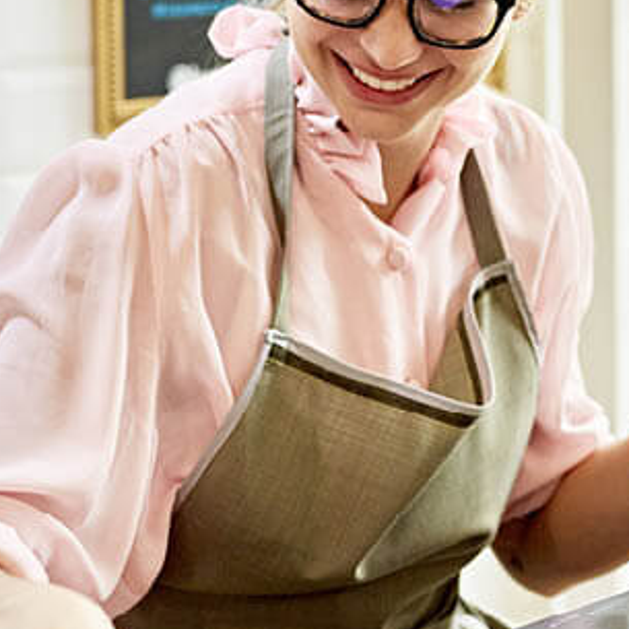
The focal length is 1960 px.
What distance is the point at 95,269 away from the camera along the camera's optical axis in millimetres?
1467

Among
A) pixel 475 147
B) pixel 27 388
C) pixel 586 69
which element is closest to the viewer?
pixel 27 388

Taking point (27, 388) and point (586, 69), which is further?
point (586, 69)

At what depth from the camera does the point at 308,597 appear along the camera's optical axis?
1626 millimetres

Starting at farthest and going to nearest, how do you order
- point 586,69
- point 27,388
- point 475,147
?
point 586,69, point 475,147, point 27,388

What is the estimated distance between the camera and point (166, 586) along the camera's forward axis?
1624mm

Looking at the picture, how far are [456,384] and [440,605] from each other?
232 mm

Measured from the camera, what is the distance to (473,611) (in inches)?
73.9

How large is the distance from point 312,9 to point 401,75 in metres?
0.09

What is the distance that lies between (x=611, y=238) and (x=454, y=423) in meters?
1.55

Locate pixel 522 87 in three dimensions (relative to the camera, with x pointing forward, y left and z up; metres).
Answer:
(3.07, -0.33, 0.36)

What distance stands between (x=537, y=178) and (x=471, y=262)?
0.43ft

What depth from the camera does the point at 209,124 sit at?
5.25 feet

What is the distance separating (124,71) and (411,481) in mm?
1178

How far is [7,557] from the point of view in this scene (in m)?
1.26

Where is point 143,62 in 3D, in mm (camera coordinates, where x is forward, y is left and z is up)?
(2629, 229, 337)

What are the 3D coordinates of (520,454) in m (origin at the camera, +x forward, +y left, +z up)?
(1.75, -0.19, -0.13)

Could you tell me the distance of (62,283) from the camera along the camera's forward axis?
1.46 meters

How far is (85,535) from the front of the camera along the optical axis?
57.9 inches

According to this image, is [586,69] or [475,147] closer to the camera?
[475,147]

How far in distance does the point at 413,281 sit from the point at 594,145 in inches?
57.9

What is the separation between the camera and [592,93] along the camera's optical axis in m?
3.06

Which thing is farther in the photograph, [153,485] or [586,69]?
[586,69]
